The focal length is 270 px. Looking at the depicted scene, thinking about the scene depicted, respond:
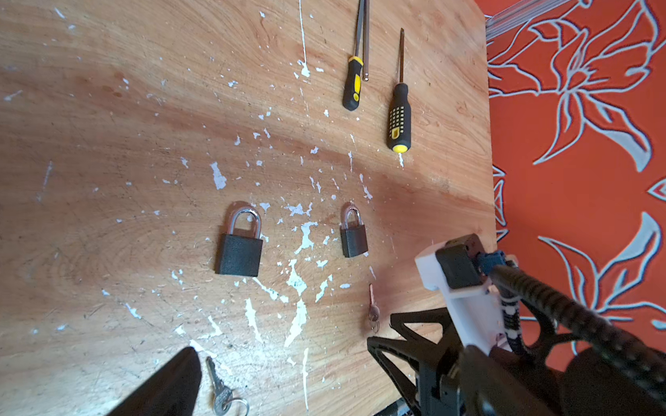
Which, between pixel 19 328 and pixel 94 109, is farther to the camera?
pixel 94 109

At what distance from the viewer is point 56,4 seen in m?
0.15

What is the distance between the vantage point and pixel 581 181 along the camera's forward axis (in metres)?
0.58

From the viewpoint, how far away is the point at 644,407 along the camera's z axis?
121 mm

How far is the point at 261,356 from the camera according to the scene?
22.2 centimetres

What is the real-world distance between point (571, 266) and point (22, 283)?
814mm

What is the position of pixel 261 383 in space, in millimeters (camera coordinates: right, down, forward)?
(-59, 135, 221)

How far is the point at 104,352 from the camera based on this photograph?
0.514 ft

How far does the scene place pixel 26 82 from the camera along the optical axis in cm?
14.2

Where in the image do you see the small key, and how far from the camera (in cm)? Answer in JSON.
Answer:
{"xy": [373, 308], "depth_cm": 31.8}

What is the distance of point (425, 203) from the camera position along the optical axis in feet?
1.37

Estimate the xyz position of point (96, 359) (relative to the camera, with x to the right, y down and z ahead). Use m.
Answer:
(-0.138, 0.083, 0.154)

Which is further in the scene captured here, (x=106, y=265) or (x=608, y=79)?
(x=608, y=79)

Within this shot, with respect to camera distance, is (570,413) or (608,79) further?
(608,79)

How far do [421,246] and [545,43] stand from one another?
0.61 metres

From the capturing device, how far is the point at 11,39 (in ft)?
0.46

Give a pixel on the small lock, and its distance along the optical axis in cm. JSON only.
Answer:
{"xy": [353, 235], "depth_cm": 28.9}

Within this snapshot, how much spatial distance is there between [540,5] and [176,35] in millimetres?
832

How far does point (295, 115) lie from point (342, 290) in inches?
6.93
